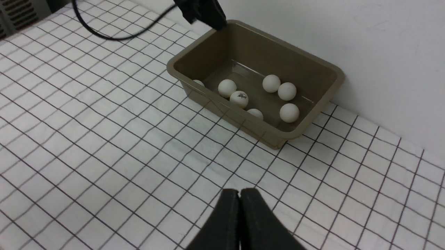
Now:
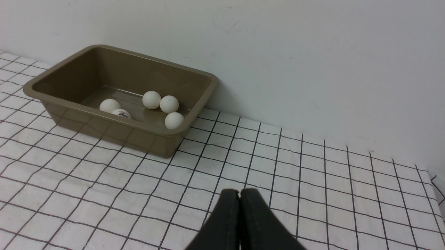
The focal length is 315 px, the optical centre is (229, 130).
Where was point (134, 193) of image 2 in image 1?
[242, 179]
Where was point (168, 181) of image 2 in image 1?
[273, 174]
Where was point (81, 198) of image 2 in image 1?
[200, 174]
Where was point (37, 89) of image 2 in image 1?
[176, 68]
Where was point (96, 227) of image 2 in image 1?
[208, 204]
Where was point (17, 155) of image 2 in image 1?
[155, 121]
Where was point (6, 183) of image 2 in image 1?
[146, 147]
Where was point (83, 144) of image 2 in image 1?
[207, 120]
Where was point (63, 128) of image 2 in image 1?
[192, 101]
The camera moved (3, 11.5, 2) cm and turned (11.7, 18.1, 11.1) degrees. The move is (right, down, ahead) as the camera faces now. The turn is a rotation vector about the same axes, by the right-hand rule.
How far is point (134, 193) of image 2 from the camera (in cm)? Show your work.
Same point in image 1: (242, 179)
Lens distortion: small
Without the rotation = (242, 179) rotated by (-11.7, -18.1, -11.1) degrees = (155, 257)
Disparity in y = 257 − 193 = 64 px
Pixels from centre = 257 − 130 = 127 px
Depth = (focal length × move down − pixels from centre × move ahead) ÷ disparity = (315 × 11.5 − 127 × 2) ÷ 64 = (3622.5 − 254) ÷ 64 = 3368.5 ÷ 64 = 52.6 cm
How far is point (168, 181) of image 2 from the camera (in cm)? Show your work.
Same point in image 1: (273, 174)
Lens distortion: small
Without the rotation = (273, 174) rotated by (-11.7, -18.1, -11.1) degrees = (187, 243)
Disparity in y = 243 − 181 = 62 px
Pixels from centre = 243 − 130 = 113 px
Depth = (focal length × move down − pixels from centre × move ahead) ÷ disparity = (315 × 11.5 − 113 × 2) ÷ 62 = (3622.5 − 226) ÷ 62 = 3396.5 ÷ 62 = 54.8 cm
